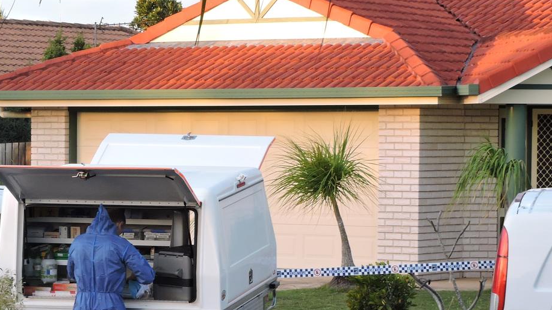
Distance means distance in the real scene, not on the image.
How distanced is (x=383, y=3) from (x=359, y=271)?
14.0 m

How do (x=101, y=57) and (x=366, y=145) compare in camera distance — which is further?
(x=101, y=57)

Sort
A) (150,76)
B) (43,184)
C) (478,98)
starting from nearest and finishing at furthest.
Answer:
(43,184), (478,98), (150,76)

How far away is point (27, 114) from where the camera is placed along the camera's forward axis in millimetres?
35616

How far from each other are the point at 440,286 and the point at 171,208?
14979mm

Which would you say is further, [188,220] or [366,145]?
[366,145]

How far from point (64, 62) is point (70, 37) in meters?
23.8

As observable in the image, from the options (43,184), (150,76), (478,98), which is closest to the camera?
(43,184)

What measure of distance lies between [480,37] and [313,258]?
5362mm

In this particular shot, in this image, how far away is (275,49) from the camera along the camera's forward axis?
111 ft

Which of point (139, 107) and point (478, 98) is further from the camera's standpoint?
point (139, 107)

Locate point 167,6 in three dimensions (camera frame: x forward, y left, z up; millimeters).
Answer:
(68297, 3588, 4914)

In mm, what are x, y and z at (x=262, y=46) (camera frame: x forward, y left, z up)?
(34382, 231, 1811)

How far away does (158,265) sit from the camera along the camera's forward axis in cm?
1514

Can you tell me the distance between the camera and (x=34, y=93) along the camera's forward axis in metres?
33.3

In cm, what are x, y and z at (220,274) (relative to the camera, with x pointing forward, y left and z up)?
(1415, 38, -82)

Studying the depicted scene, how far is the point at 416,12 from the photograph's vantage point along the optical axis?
36.3 metres

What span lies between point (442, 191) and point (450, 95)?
236 cm

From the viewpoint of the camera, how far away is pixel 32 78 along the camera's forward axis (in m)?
34.7

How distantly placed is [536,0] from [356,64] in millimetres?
6775

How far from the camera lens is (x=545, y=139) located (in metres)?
31.8

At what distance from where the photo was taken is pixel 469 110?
30848mm

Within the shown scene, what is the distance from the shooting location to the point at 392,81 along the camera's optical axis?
28617 mm
